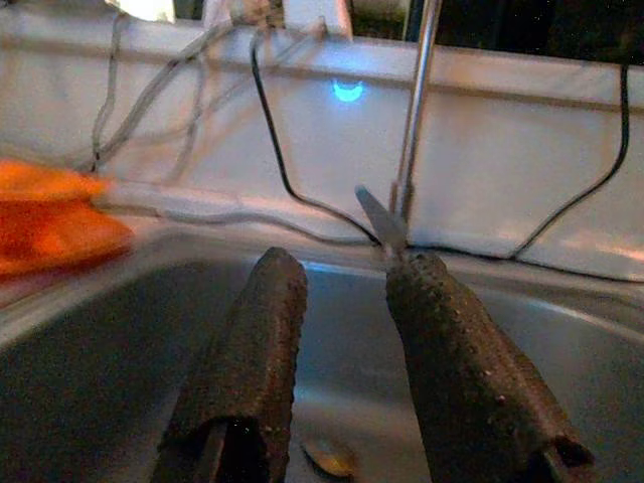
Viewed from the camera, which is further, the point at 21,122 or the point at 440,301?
the point at 21,122

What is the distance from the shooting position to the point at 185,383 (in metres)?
0.065

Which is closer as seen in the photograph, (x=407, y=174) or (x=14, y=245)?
(x=14, y=245)

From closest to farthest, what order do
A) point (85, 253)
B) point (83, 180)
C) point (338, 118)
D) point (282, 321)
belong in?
point (282, 321)
point (85, 253)
point (83, 180)
point (338, 118)

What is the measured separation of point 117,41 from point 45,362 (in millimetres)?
392

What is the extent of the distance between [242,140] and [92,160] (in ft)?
0.661

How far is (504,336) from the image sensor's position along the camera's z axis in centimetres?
7.1

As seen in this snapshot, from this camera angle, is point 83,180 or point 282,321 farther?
point 83,180

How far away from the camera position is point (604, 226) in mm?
483

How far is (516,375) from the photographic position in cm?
6.2

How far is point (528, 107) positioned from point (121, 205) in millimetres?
525

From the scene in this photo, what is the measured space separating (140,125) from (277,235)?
22.4cm

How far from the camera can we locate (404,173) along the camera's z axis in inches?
17.34

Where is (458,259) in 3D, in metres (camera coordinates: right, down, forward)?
(0.164, 0.028, 0.486)

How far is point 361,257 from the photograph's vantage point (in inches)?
18.55

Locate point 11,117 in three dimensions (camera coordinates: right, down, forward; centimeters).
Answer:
(-41.7, -15.9, 54.0)

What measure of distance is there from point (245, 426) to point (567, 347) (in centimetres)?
41.9

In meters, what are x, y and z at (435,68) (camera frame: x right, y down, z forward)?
(0.124, -0.183, 0.440)

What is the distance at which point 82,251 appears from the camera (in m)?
0.328

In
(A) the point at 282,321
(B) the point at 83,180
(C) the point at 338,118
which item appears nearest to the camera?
(A) the point at 282,321

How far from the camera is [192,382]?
0.064 metres

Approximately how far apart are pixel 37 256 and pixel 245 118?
26.5 centimetres

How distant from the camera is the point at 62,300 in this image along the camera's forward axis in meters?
0.289
